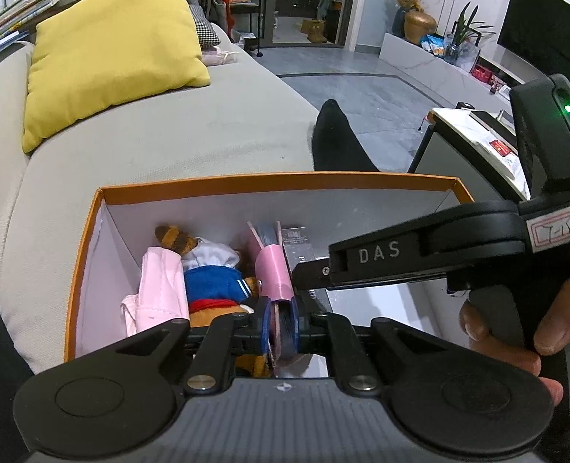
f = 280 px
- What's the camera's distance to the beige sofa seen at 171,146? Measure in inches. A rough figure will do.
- 14 in.
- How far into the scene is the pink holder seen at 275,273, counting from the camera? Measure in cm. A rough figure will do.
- 17 cm.
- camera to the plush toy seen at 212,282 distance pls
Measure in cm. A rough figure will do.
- 19 cm.
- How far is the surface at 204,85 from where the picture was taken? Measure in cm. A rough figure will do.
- 50 cm.
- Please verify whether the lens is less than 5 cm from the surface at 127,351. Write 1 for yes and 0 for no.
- 0
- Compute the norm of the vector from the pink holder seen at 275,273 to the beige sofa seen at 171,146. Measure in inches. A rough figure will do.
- 12 in.
